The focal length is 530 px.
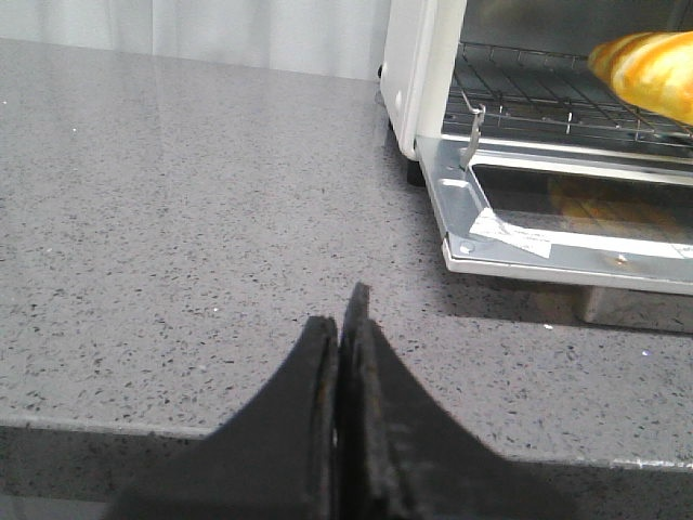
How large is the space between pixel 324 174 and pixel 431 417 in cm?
33.8

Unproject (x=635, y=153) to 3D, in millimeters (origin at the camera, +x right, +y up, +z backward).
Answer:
(213, 61, -396)

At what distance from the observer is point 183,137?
0.451 metres

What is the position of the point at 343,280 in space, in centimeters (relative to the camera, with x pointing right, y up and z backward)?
(-0.2, -2.3, -27.6)

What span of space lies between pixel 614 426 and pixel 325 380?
0.159 metres

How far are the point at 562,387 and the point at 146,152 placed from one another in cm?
33.3

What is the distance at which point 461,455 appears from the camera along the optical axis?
67mm

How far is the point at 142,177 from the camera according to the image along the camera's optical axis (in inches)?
14.44

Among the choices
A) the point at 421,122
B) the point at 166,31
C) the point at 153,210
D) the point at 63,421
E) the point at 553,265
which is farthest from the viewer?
the point at 166,31

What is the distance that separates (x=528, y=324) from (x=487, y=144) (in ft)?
0.530

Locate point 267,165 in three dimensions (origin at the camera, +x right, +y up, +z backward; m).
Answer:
(-0.062, 0.055, -0.413)

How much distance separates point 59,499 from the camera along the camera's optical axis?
0.598 feet

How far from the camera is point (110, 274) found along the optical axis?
0.259m

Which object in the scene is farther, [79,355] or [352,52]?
[352,52]

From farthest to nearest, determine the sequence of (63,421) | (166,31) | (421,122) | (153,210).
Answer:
(166,31) → (421,122) → (153,210) → (63,421)

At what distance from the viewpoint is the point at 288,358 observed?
9.8 cm

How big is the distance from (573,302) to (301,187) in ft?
0.641

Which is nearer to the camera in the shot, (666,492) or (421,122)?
(666,492)

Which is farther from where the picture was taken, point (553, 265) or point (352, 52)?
point (352, 52)

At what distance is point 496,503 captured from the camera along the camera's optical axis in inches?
2.23

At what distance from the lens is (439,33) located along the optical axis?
0.343 m

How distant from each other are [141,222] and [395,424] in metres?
0.268

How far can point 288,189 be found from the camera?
1.234ft
